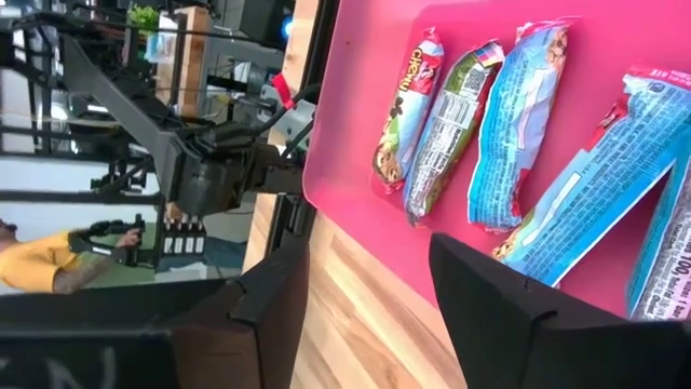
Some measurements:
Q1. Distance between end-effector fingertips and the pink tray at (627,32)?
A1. Roughly 171 millimeters.

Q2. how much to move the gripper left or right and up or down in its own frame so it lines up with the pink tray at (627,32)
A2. Right by 128 millimeters, up by 69 millimeters.

